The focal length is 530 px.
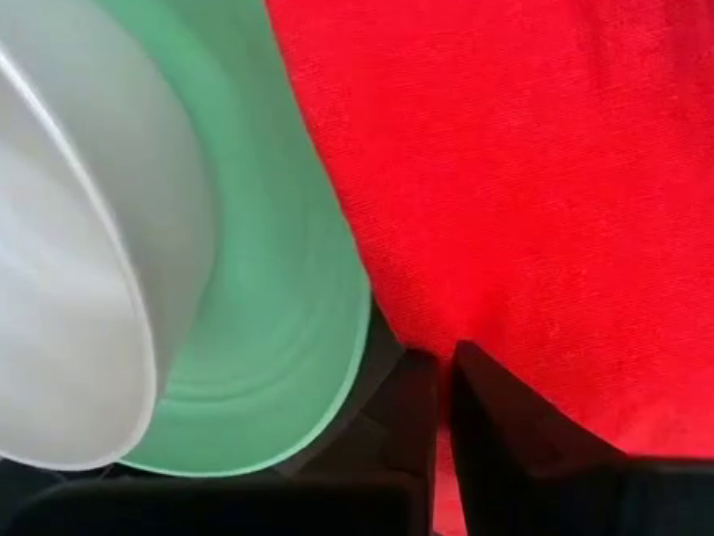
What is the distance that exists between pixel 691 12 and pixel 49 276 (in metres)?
0.235

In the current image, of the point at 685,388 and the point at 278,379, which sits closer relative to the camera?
the point at 685,388

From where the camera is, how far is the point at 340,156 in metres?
0.105

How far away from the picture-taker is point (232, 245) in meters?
0.184

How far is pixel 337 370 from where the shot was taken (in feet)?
0.542

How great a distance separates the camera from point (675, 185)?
0.368ft

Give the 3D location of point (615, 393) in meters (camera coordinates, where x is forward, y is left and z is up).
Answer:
(0.124, -0.063, -0.030)

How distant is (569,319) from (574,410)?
24 mm

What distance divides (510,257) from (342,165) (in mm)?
42

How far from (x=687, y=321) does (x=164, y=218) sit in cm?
13.1

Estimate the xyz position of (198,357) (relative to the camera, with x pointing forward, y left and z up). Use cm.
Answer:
(21.6, 6.4, -3.6)

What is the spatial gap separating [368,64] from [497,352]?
2.63 inches

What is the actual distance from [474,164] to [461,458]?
2.33 inches

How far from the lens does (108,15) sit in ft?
0.495

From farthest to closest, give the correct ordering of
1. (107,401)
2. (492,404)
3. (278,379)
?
(278,379) > (107,401) > (492,404)

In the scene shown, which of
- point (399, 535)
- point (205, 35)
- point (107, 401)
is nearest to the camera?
point (399, 535)

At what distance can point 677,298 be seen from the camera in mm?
118

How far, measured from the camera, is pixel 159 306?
5.19 inches

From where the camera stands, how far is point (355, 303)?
0.154m

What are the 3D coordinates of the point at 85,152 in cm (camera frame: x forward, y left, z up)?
(11.1, 5.6, 2.4)

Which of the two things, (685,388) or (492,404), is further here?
(685,388)

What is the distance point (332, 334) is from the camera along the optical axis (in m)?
0.170

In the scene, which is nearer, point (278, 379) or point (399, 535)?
point (399, 535)
